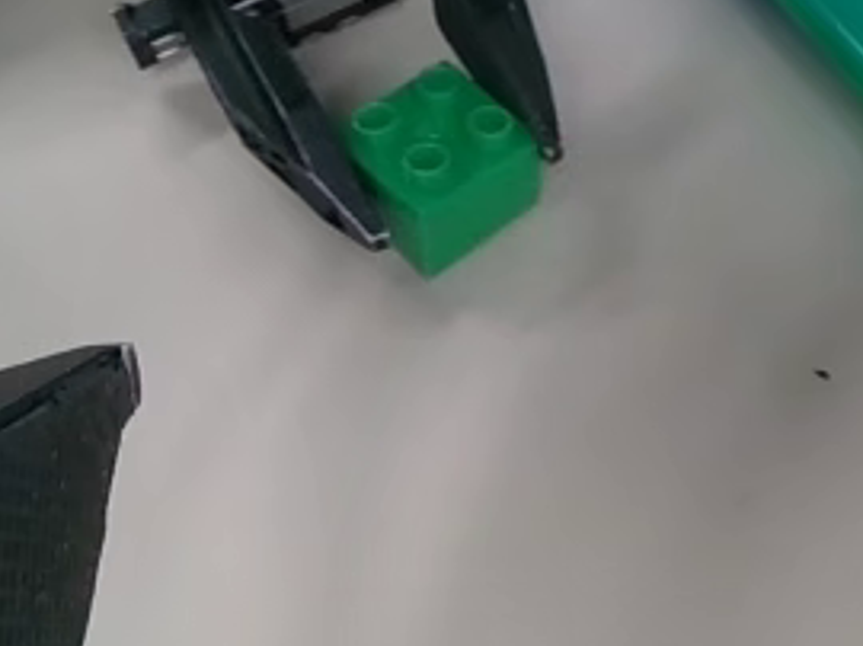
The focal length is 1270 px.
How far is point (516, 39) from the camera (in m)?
0.265
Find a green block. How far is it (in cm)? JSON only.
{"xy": [442, 158], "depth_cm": 24.7}
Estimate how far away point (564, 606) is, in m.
0.216
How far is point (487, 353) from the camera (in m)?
0.253
